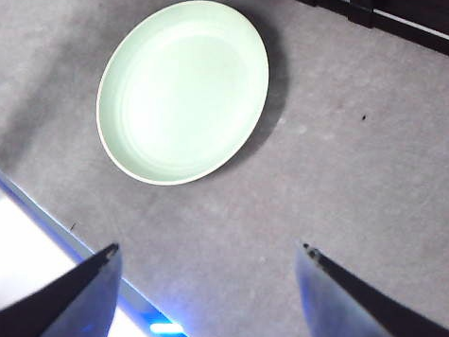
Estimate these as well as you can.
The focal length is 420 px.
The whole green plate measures 7.8 inches across.
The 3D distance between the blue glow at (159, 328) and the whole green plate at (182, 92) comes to 9.6 inches.
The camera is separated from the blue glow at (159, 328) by 16.3 inches.
